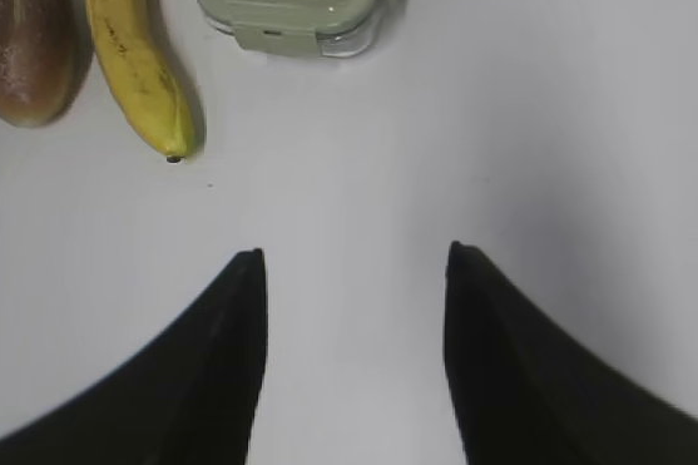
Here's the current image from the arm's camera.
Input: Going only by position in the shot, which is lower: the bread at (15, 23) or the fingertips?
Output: The fingertips.
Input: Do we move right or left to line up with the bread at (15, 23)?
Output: Left.
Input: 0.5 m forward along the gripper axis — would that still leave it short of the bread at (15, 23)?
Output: No.
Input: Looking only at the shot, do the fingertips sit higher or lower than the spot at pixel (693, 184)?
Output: Lower.
